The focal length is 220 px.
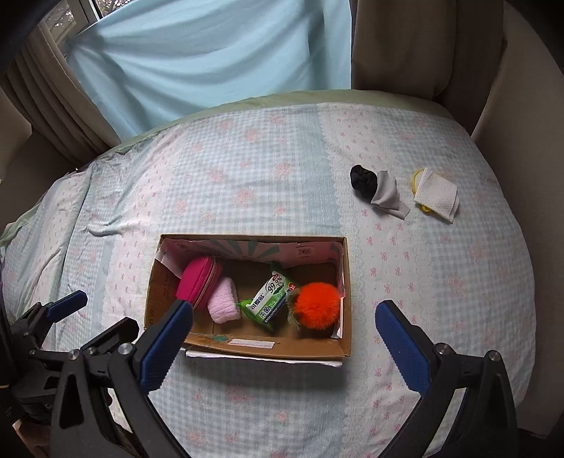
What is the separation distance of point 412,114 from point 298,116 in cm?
37.1

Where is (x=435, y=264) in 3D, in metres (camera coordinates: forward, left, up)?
(0.350, -0.306, -0.046)

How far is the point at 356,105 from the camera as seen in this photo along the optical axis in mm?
540

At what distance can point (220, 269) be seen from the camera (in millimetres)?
368

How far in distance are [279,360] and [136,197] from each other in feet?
2.01

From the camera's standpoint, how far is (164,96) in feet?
2.55

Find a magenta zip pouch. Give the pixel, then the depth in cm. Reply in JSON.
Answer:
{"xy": [197, 282], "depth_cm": 34.3}

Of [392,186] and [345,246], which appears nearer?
[345,246]

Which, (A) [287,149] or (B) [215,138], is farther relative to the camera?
(B) [215,138]

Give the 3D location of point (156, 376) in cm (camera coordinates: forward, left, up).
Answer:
(6.5, 5.2, -5.6)

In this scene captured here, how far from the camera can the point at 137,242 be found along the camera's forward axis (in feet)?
1.59

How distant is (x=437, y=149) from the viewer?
44.7 centimetres

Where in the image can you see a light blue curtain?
(212, 53)

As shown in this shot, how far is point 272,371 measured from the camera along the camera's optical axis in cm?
32.8

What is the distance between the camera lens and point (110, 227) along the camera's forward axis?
1.727ft

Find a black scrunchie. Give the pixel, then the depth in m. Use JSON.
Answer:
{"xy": [363, 178], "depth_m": 0.404}

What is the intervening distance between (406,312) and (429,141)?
1.567 ft

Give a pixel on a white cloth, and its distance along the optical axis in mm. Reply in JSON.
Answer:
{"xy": [437, 194], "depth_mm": 381}

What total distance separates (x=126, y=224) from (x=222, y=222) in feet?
1.07

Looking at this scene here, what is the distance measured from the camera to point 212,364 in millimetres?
344

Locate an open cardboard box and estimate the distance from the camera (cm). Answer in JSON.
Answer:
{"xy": [347, 331], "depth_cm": 25.6}

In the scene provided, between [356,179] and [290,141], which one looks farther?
[290,141]

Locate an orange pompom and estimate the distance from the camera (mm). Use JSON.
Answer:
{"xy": [317, 305], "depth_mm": 302}
